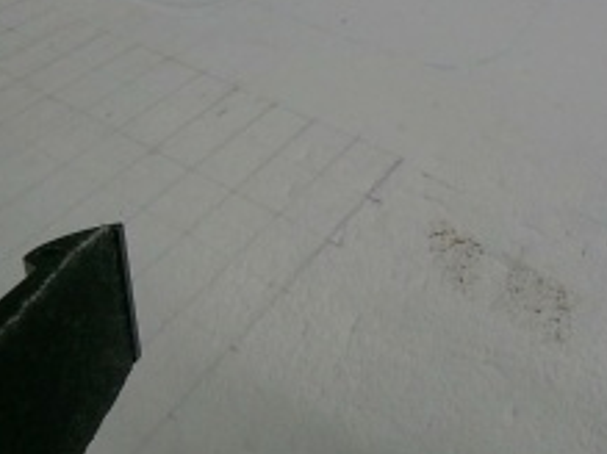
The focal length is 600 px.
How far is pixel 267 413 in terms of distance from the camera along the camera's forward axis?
0.15 meters

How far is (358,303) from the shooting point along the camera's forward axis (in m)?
0.18

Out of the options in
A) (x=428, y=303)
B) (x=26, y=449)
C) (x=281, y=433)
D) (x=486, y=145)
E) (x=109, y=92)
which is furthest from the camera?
(x=109, y=92)

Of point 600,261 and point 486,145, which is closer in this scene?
point 600,261

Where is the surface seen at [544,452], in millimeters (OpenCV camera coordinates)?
(59, 56, 144)

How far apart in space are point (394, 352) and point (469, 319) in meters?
0.03

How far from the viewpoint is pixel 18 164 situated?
22.2 centimetres

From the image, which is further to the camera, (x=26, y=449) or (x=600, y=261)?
(x=600, y=261)

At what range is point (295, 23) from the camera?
28.6 centimetres

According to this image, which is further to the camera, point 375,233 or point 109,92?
point 109,92

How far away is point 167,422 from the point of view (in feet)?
0.51

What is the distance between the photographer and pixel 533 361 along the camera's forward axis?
0.530 ft

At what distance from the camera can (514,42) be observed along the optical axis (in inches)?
10.70

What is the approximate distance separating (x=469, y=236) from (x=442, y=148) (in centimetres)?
4.4

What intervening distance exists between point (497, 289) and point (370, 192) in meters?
0.06

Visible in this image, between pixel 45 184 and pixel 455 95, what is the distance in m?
0.16

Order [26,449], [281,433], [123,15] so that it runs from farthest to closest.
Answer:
1. [123,15]
2. [281,433]
3. [26,449]

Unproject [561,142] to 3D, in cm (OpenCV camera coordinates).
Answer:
(9.9, -3.2, 22.4)

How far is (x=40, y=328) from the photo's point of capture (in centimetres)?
7.2

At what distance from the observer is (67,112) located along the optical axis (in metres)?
0.24

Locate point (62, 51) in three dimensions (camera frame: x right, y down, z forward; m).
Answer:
(-0.106, -0.078, 0.274)

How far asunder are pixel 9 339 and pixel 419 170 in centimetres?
16.9
